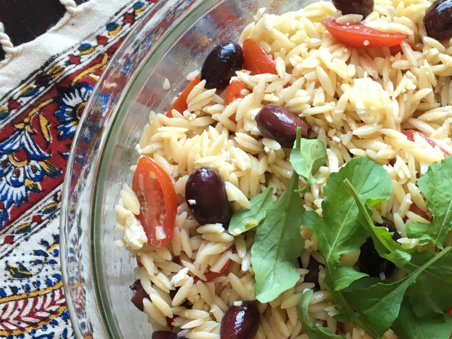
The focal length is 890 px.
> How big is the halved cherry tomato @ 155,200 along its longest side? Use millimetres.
I'd put the halved cherry tomato @ 155,200 at 37 mm.
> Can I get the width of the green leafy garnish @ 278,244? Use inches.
I'd say 0.8 in.
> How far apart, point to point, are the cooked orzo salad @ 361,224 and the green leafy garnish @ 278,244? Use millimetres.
Looks like 35 mm.
